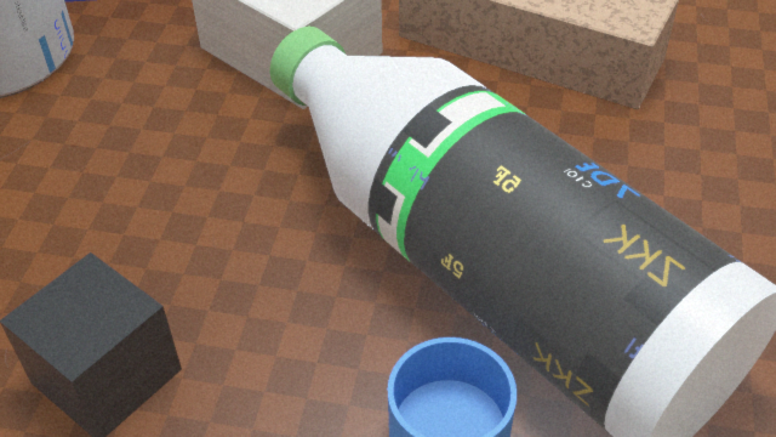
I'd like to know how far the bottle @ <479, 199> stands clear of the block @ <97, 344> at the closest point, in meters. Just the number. 0.079
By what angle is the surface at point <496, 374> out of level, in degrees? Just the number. 90
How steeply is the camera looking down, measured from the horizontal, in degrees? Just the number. 48
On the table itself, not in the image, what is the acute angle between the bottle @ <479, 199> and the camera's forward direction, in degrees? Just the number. 40
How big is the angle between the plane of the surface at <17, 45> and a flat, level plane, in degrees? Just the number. 90
